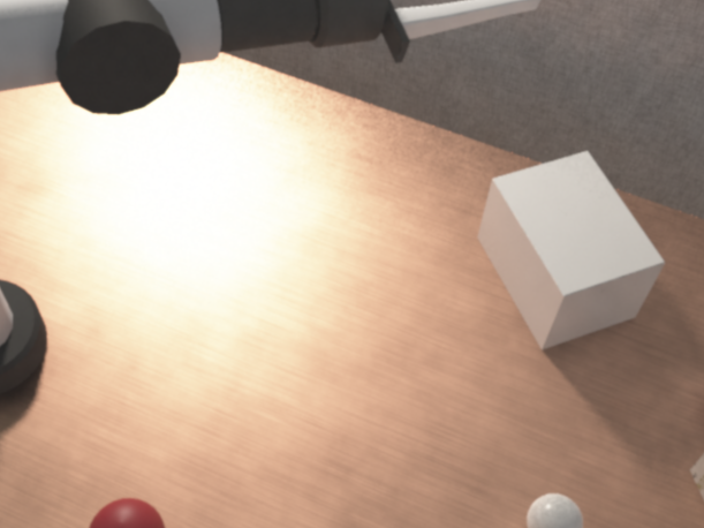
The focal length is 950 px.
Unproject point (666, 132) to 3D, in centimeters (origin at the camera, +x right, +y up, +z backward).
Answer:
(35.9, 15.0, -107.6)

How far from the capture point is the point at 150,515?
0.69 meters

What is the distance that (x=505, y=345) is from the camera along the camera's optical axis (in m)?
0.84

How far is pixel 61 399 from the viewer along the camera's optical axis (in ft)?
2.61

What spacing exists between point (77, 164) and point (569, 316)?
1.628 feet

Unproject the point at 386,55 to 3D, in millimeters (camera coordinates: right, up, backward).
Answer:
(43, 256, -1165)

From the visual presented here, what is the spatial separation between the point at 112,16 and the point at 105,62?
0.102ft

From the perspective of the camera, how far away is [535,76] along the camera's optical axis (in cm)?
109.3

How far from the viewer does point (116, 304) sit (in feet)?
2.79

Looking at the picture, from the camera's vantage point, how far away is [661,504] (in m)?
0.76

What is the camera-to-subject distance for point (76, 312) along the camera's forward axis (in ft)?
2.77

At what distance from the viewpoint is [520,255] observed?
82.5cm

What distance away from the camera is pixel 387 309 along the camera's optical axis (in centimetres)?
85.8

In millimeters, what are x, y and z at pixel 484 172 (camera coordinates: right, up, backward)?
(134, 92, -954)
